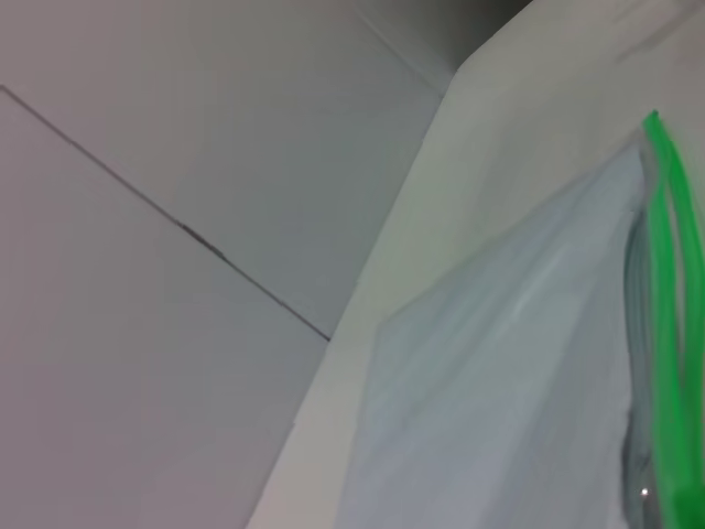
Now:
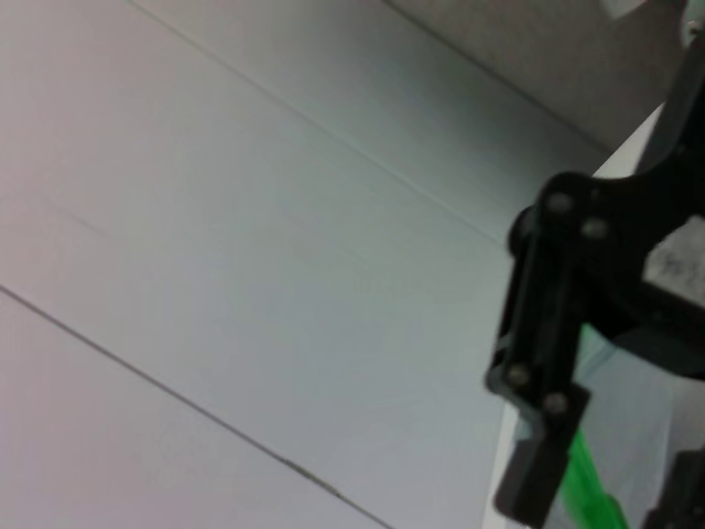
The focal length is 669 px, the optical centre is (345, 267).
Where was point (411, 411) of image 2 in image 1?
[304, 206]
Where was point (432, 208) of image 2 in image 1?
[357, 27]
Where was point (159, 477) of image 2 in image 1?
[60, 218]
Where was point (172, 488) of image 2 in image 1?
[72, 229]
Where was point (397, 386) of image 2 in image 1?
[294, 182]
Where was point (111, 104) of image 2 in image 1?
out of view
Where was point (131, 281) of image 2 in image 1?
[44, 38]
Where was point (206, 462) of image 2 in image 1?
[106, 213]
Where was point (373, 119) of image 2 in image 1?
out of view
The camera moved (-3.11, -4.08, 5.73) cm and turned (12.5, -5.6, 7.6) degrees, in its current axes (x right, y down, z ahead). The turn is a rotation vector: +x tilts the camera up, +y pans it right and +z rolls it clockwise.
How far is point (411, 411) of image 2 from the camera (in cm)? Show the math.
Match in image 1: (304, 206)
Lens distortion: small
With the camera's turn undone = (304, 206) rotated by (-12.5, 5.6, -7.6) degrees = (371, 354)
Parallax in y = 354 - 411 = -57 px
Pixels from centre = 354 - 267 = 87 px
Depth = (focal length × move down - pixels from centre × move ahead) / parallax = (669 × (-4.08) - 87 × 5.73) / (-57) = (-2729.52 - 498.51) / (-57) = -3228.03 / (-57) = 56.6 cm
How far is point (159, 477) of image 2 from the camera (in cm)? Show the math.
Match in image 1: (60, 218)
Lens distortion: small
With the camera's turn undone = (60, 218) rotated by (-12.5, 5.6, -7.6) degrees = (137, 397)
Parallax in y = 397 - 477 = -80 px
Pixels from centre = 397 - 267 = 130 px
Depth = (focal length × move down - pixels from centre × move ahead) / parallax = (669 × (-4.08) - 130 × 5.73) / (-80) = (-2729.52 - 744.9) / (-80) = -3474.42 / (-80) = 43.4 cm
